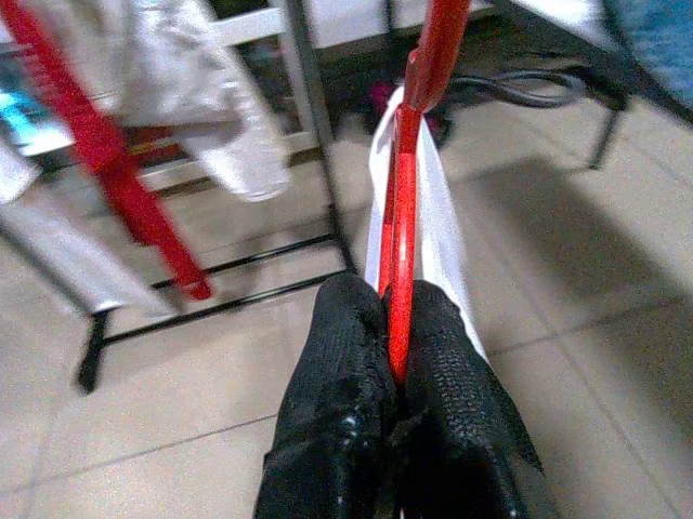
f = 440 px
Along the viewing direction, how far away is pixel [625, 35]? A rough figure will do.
24 cm
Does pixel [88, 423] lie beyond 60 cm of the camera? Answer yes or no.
yes
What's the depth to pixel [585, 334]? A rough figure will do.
85 cm
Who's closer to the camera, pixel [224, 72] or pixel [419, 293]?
pixel [419, 293]
